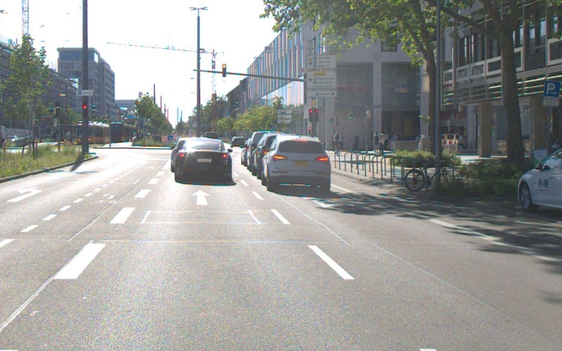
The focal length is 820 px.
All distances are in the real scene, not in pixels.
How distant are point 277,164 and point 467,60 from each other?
30362mm

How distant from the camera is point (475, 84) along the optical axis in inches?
1861

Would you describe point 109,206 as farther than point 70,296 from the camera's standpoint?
Yes

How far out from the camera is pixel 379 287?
8794 millimetres

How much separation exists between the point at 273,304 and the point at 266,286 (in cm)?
96

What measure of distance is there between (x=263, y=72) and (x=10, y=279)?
4757 cm

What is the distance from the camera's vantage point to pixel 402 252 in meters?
11.6

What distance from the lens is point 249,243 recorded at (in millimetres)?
12114

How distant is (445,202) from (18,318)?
646 inches

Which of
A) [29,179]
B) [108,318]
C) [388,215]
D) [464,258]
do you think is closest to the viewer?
[108,318]

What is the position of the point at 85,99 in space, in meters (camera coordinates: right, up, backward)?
(-13.11, 4.82, -54.29)

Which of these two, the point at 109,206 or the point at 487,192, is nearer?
the point at 109,206

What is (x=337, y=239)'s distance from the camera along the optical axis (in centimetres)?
1302

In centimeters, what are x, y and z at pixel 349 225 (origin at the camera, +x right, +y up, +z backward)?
(123, -86, -1510)

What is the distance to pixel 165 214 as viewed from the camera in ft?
54.2

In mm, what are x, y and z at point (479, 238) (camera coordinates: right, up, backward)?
(3196, -959, -13687)

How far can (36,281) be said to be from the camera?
28.3ft

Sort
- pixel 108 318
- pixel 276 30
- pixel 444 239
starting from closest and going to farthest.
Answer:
pixel 108 318 < pixel 444 239 < pixel 276 30

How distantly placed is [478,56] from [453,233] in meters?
37.9

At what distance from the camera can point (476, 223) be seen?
1622 centimetres

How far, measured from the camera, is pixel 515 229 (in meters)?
15.3

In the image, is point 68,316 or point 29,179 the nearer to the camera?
point 68,316

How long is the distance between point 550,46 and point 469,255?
93.7ft
